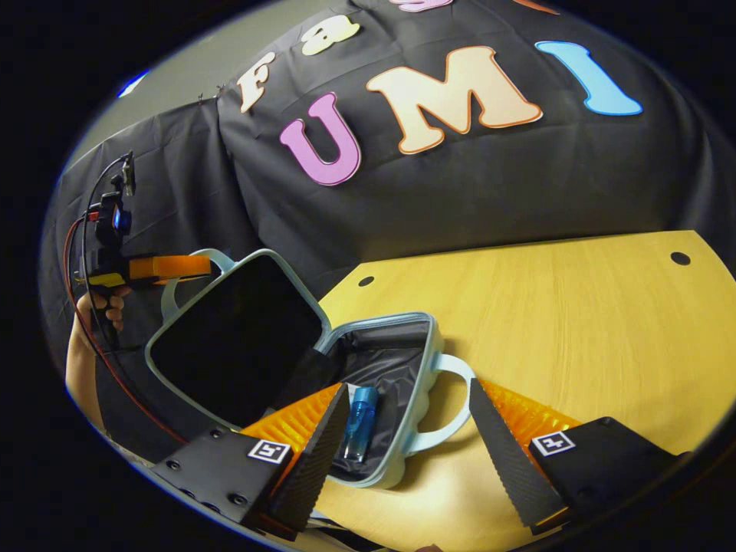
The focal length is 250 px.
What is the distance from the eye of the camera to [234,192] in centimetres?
94.7

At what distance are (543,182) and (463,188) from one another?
216mm

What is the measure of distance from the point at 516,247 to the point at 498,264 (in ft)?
0.35

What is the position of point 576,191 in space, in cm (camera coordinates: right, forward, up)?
(50.2, 40.8, 25.0)

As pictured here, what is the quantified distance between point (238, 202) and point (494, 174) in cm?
102.0

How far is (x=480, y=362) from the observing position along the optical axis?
1.114ft

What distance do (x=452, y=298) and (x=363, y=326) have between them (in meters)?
0.21

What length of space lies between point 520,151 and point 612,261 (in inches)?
14.56

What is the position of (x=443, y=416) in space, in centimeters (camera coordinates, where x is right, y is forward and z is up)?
(9.9, 28.2, -22.6)

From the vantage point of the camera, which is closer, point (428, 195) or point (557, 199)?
point (557, 199)

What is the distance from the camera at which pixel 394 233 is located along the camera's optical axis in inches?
29.72

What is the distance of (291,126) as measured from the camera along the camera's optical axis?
669 mm

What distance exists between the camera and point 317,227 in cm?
90.5

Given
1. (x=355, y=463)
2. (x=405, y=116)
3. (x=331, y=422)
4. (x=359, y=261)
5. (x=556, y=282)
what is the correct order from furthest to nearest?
(x=359, y=261) → (x=405, y=116) → (x=556, y=282) → (x=355, y=463) → (x=331, y=422)

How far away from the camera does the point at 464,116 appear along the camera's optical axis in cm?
45.1

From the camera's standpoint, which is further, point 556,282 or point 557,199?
point 557,199

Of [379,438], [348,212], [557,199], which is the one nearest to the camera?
[379,438]

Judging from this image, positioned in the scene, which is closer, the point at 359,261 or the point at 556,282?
the point at 556,282

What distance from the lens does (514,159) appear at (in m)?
0.46

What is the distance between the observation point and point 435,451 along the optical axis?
0.769ft

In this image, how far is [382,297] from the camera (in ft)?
2.19

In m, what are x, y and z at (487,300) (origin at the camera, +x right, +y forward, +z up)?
(0.245, 0.462, -0.057)

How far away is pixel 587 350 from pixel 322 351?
0.47m
